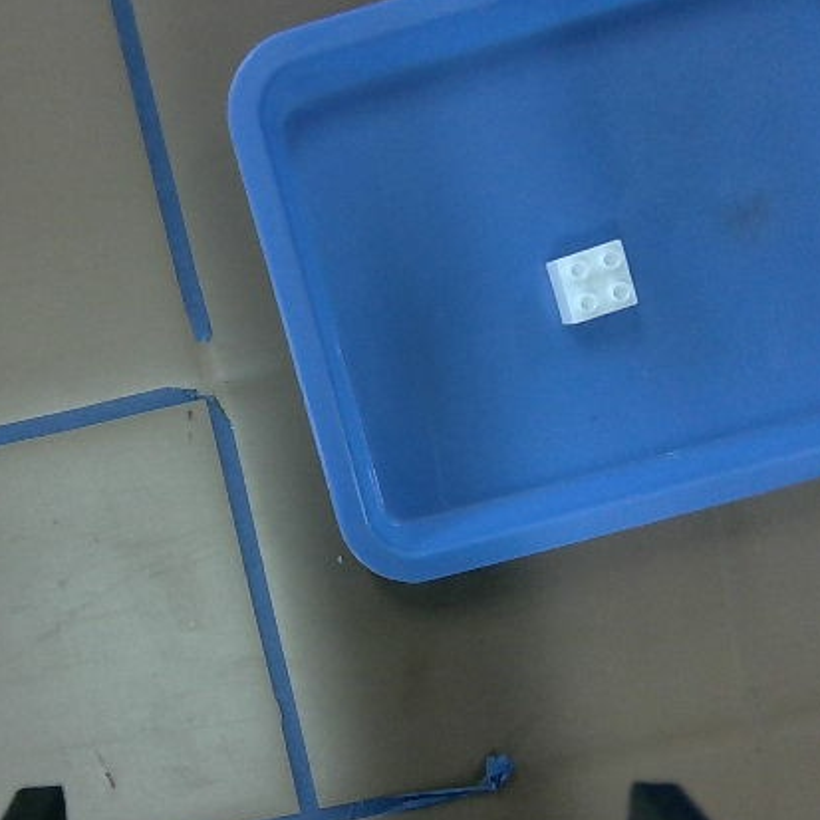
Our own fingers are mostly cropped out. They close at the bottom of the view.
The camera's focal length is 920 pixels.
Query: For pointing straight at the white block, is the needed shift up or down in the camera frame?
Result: Up
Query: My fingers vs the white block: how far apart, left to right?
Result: 0.135 m right
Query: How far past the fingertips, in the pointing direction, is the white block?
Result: 0.291 m
